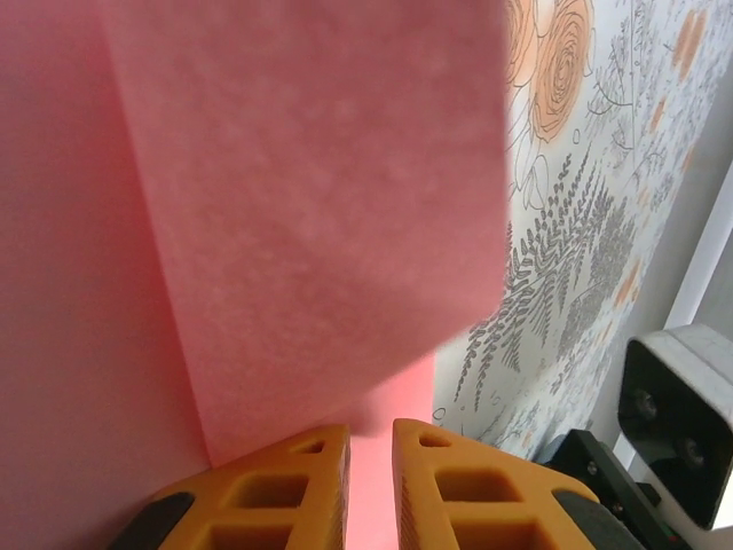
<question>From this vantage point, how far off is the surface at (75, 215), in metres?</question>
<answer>Looks like 0.047 m.</answer>
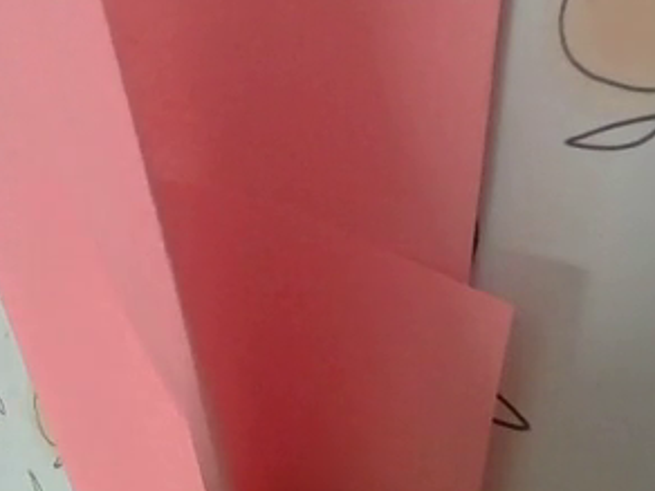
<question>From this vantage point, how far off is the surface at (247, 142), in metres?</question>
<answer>Looks like 0.087 m.</answer>
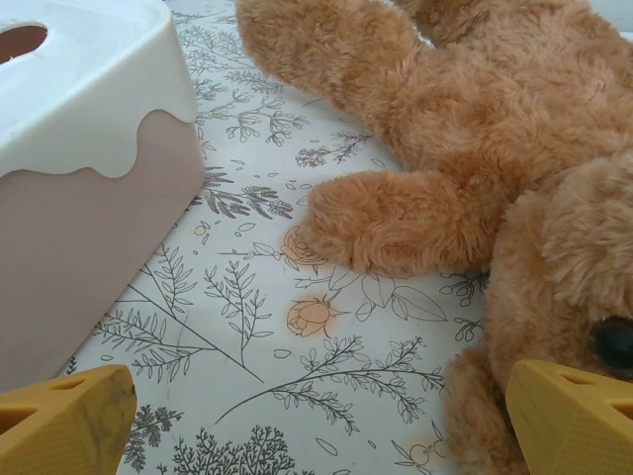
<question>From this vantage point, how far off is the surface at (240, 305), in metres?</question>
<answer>Looks like 0.173 m.</answer>
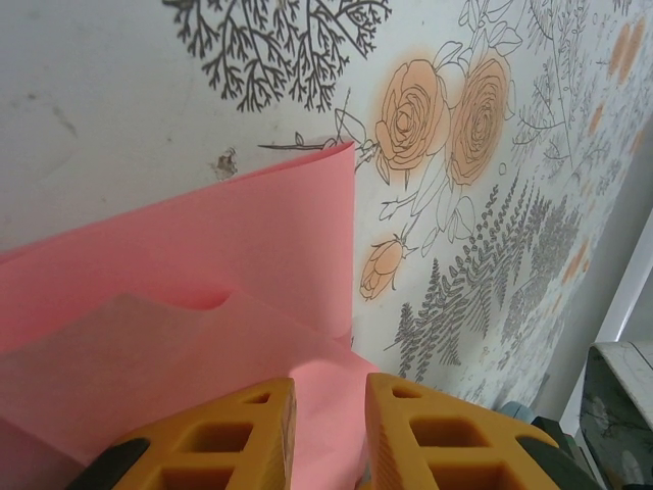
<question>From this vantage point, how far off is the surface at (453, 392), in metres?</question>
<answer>Looks like 0.216 m.</answer>
